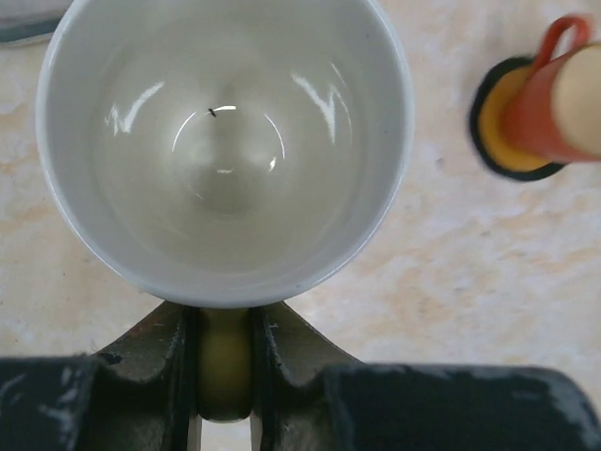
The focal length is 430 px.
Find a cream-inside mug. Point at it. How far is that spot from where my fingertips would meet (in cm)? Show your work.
Where the fingertips would meet: pixel (228, 275), depth ≈ 14.9 cm
Cream-inside mug: pixel (226, 99), depth ≈ 12.6 cm
Forward = object depth − fingertip depth = 12.6 − 14.9 = -2.3 cm
Right of the fingertips ≈ 0.0 cm
Down from the fingertips ≈ -5.5 cm
Total distance = √(forward² + right² + down²) = √((-2.3)² + 0.0² + (-5.5)²) = 6.0 cm
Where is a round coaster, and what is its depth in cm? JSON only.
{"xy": [512, 163], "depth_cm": 28.0}
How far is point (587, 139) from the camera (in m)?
0.225
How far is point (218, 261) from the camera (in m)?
0.108
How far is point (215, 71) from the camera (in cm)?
11.9
